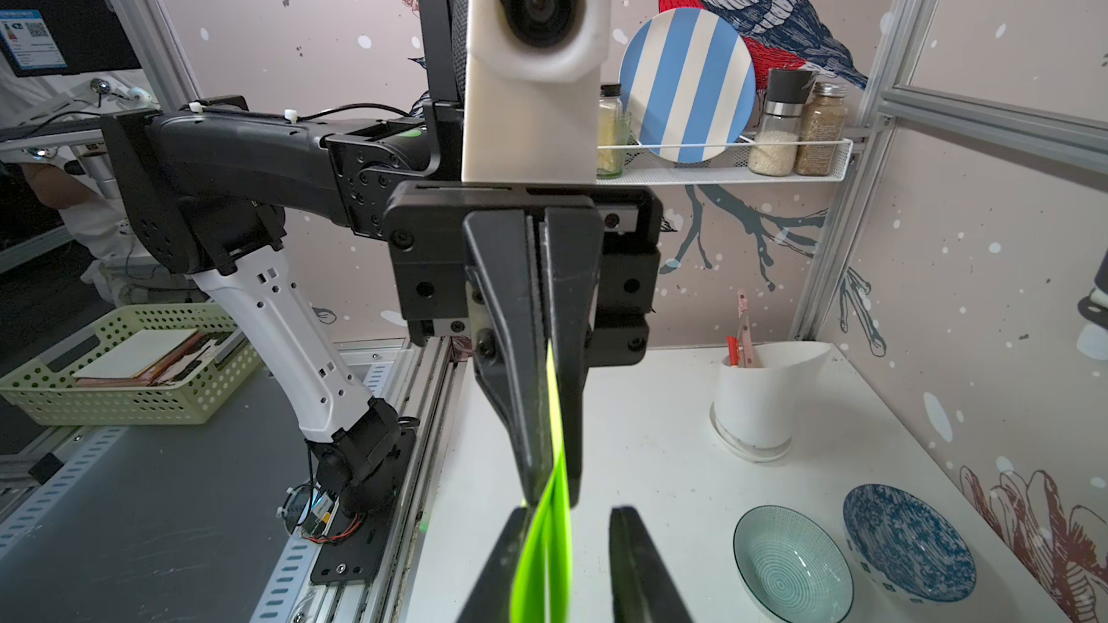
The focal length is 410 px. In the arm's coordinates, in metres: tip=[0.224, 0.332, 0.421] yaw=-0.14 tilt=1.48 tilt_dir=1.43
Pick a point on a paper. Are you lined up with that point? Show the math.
Paper: pixel (539, 562)
Going straight down, the gripper lands at: (573, 526)
Gap right in the image ~ -0.007 m
Gap up in the image ~ -0.017 m
Image right, in the arm's axes = (cos(yaw), sin(yaw)) = (cos(-0.14), sin(-0.14)) = (0.990, -0.140)
Image up, in the arm's axes = (-sin(yaw), cos(yaw)) = (0.140, 0.990)
Move = gap right * image right + gap up * image up = -0.007 * (0.990, -0.140) + (-0.017) * (0.140, 0.990) = (-0.009, -0.016) m
Goal = tip + move = (0.224, 0.332) + (-0.009, -0.016) = (0.215, 0.316) m
Length of the move = sqrt((-0.009)**2 + (-0.016)**2) = 0.018 m
Lined up (within 0.02 m)? 0.018 < 0.02, so yes
